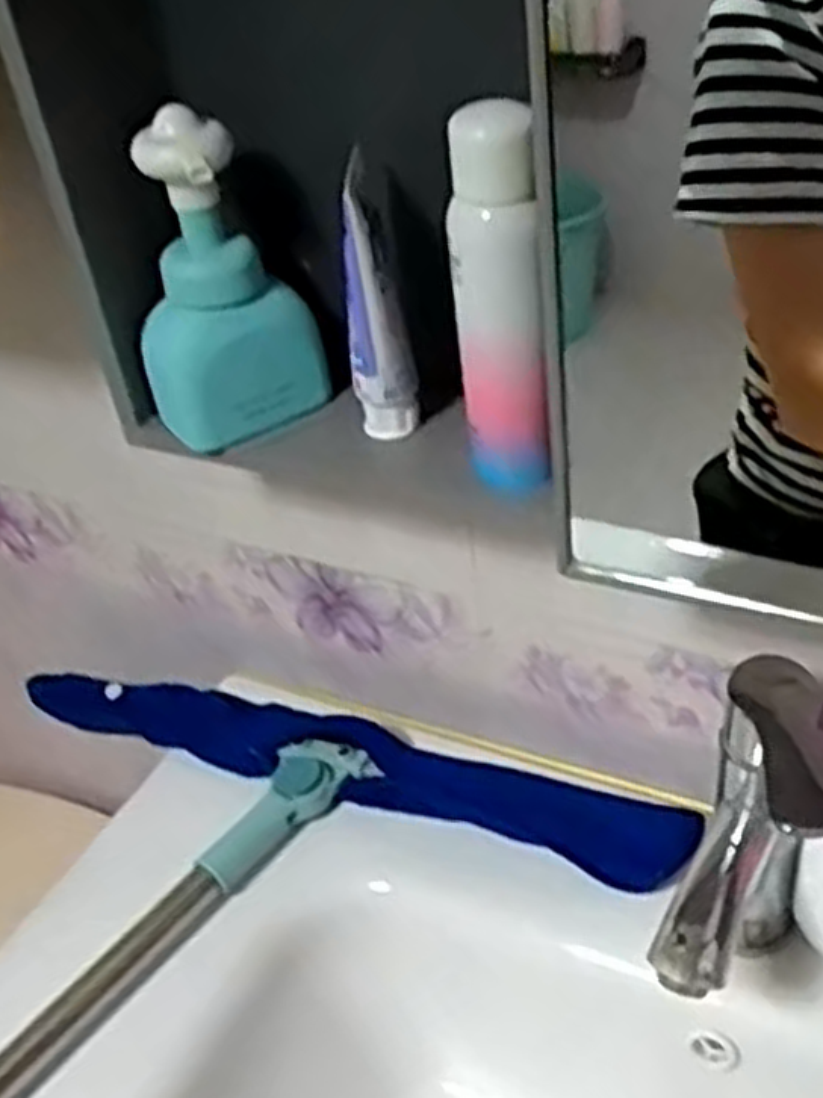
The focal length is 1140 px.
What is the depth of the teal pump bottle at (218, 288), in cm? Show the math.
Edge pixels: (154, 114), (283, 426)
Physical size ≈ 16.0 cm
Size in the image = √((283 - 154)² + (426 - 114)²) = 338 px
Distance from the camera = focal length · physical size / size in the image = 1140 · 16.0 / 338 = 54.0 cm
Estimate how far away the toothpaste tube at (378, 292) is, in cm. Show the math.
Edge pixels: (352, 147), (394, 441)
Physical size ≈ 13.5 cm
Size in the image = √((394 - 352)² + (441 - 147)²) = 297 px
Distance from the camera = focal length · physical size / size in the image = 1140 · 13.5 / 297 = 51.8 cm
